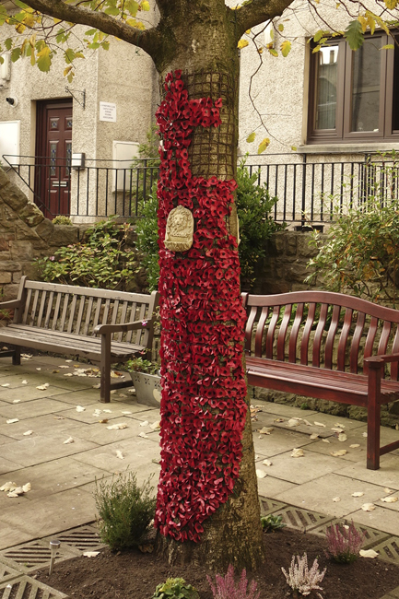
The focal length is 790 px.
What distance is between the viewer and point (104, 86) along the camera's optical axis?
13488mm

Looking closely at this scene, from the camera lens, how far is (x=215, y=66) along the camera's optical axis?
3.71 m

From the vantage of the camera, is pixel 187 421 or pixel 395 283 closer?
pixel 187 421

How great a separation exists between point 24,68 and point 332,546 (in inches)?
498

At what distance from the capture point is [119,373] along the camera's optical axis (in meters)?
8.48

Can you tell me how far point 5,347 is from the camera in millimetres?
9738

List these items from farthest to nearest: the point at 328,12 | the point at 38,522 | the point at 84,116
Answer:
1. the point at 84,116
2. the point at 328,12
3. the point at 38,522

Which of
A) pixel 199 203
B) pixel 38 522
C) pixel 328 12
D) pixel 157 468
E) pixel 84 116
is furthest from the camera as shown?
pixel 84 116

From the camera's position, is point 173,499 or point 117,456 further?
point 117,456

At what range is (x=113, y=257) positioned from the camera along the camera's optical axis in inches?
412

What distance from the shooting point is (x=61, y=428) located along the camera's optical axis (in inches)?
262

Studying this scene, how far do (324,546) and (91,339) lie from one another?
15.0 feet

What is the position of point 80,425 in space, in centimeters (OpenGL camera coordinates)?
(-100, -105, -678)

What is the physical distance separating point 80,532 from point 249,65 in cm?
949

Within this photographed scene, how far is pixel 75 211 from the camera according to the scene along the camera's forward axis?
13.8m

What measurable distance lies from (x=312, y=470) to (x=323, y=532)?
3.87 ft

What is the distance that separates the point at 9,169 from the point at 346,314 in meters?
9.03

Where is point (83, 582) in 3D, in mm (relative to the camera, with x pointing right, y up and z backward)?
(-544, -1322, -3859)

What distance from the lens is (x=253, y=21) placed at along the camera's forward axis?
13.1 ft

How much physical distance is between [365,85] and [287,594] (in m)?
8.84

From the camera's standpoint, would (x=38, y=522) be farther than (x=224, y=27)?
Yes

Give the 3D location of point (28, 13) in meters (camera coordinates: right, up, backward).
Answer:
(-1.07, 1.78, -4.77)

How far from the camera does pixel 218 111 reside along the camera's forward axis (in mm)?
3705
